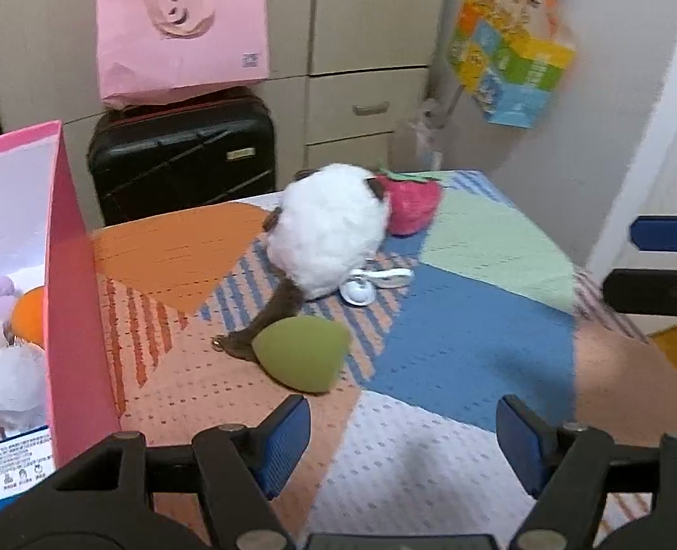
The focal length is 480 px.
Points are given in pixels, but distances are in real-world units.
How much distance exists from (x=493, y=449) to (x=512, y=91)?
737 mm

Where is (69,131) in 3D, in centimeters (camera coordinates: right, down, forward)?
(-57.3, -30.1, 85.9)

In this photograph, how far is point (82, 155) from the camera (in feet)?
2.979

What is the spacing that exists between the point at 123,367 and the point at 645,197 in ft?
2.851

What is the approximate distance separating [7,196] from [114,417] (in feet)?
0.579

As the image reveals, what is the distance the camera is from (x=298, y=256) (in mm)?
291

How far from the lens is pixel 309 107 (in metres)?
1.106

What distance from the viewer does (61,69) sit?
76.8 centimetres

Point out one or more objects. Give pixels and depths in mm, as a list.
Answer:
- colourful gift bag (512, 62): 751 mm

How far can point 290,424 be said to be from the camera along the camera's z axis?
12.6cm

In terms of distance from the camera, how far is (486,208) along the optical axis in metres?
0.413

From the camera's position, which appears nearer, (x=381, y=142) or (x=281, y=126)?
(x=281, y=126)

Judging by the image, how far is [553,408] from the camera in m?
0.255

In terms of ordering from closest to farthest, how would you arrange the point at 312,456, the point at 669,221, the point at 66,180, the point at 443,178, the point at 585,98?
1. the point at 669,221
2. the point at 312,456
3. the point at 66,180
4. the point at 443,178
5. the point at 585,98

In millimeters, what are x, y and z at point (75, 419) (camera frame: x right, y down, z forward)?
(-93, 49, 143)

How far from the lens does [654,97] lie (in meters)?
0.601

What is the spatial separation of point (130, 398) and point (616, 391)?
11.75 inches

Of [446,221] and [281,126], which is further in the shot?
[281,126]
